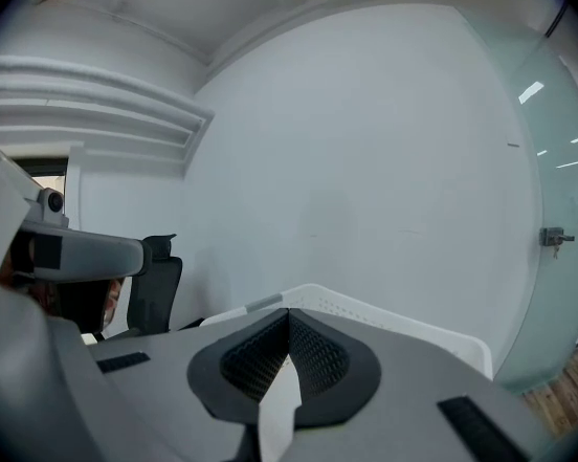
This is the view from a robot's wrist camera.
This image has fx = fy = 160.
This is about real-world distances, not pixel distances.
the spot at (313, 300) / the spot at (245, 206) distance: 83.9 cm
the spot at (240, 112) vs the spot at (306, 194) closest: the spot at (306, 194)
the spot at (229, 108) depth: 107.0 cm
the spot at (313, 300) camera range: 40.6 cm
